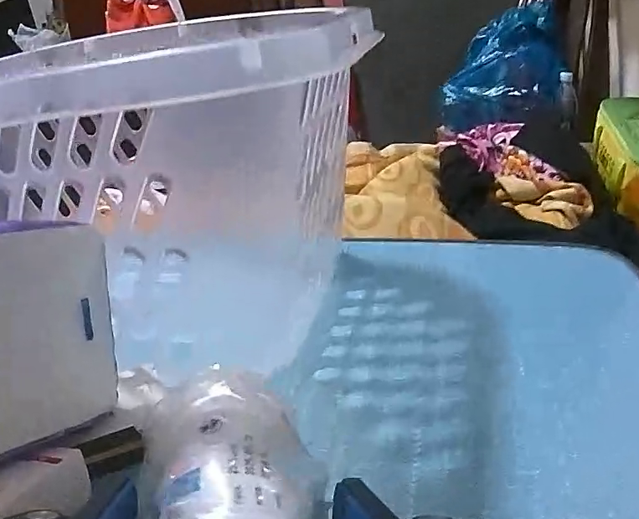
Camera distance of the point at <432, 197>? 110 cm
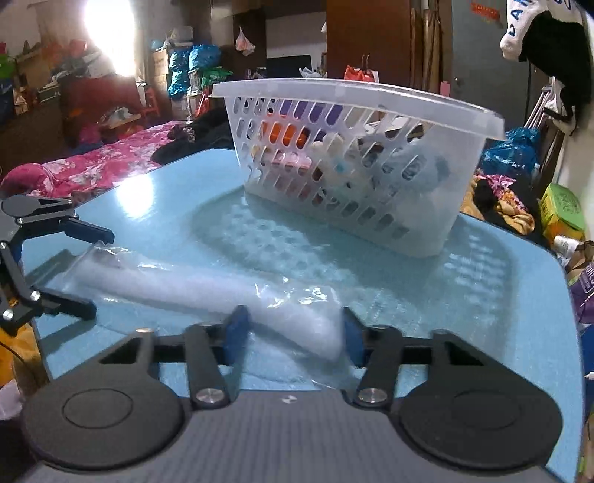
Camera distance of the point at <216, 204>? 30 cm
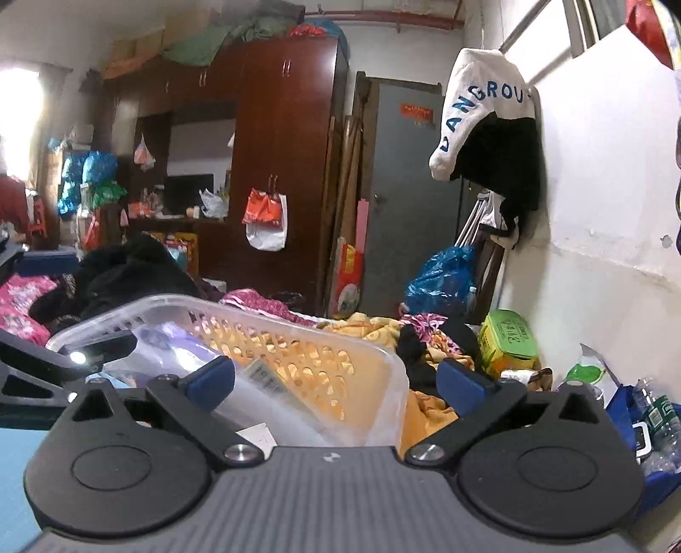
Camera distance of the point at <111, 370>? 20 cm
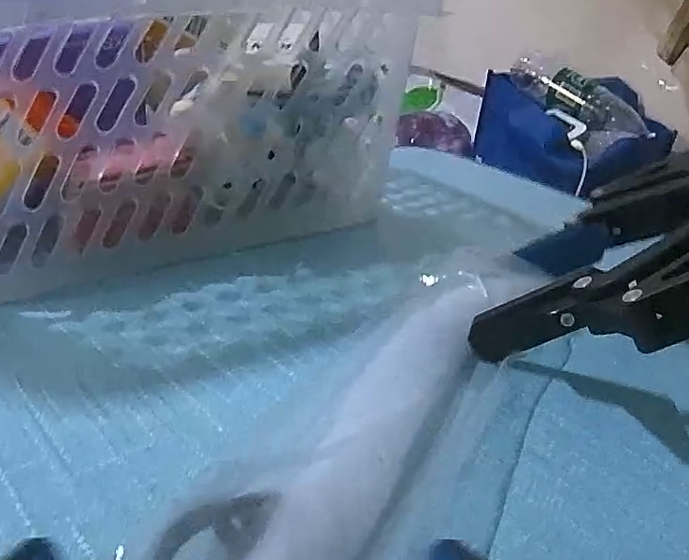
Camera distance of the point at <676, 552>? 17 cm
